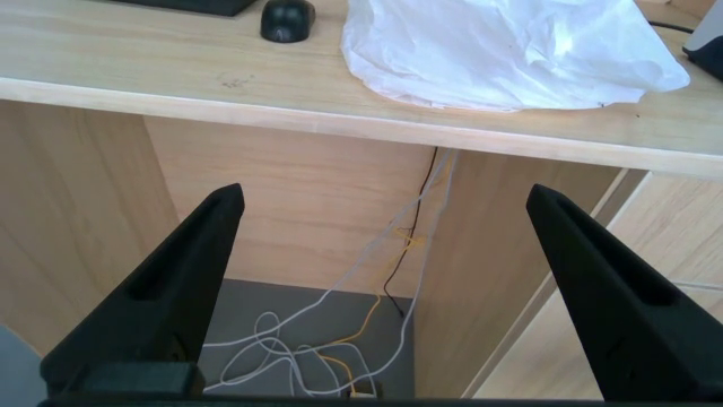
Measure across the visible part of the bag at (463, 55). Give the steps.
Physical size: about 23.4 cm
Opposite edges: (345, 55), (670, 55)
Apparent size = 670 - 345 = 325 px
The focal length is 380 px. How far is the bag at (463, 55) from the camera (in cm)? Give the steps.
Depth = focal length * physical size / apparent size = 380 * 23.4 / 325 = 27.4 cm
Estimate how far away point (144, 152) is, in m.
0.86
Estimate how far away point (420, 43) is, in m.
0.30
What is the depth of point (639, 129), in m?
0.29
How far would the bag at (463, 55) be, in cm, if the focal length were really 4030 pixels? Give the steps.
Depth = focal length * physical size / apparent size = 4030 * 23.4 / 325 = 290.2 cm
